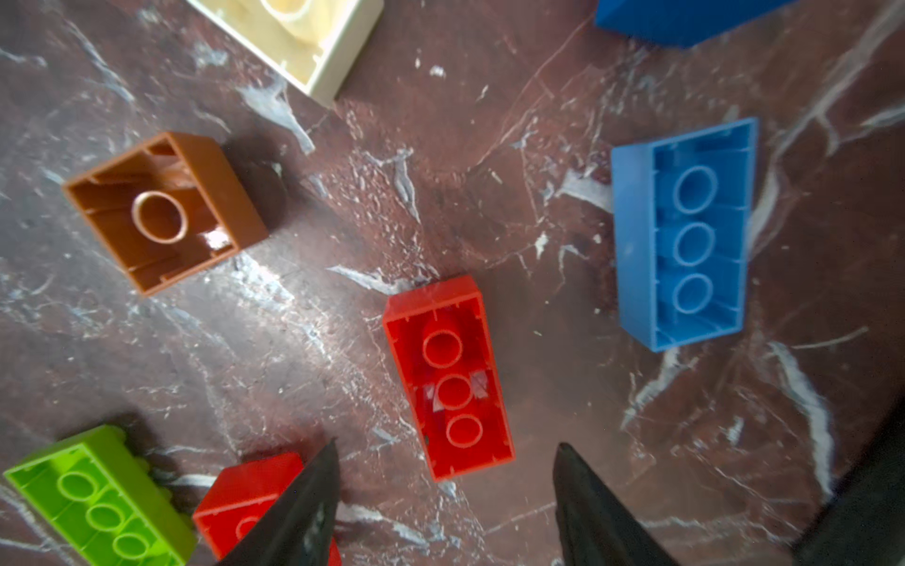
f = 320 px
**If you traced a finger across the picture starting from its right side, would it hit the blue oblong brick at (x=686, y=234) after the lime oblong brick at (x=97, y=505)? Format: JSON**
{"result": "no"}

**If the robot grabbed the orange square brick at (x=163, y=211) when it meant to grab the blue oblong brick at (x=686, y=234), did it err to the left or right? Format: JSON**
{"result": "left"}

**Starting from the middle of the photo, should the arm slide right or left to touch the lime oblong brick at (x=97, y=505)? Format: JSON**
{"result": "left"}

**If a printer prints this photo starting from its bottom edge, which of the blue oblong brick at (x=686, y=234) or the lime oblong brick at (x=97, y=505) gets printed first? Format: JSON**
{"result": "the lime oblong brick"}

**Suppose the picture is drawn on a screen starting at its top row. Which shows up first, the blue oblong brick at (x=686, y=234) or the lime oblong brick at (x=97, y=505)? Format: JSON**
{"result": "the blue oblong brick"}

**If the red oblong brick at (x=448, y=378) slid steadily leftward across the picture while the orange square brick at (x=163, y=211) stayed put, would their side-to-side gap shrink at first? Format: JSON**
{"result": "yes"}

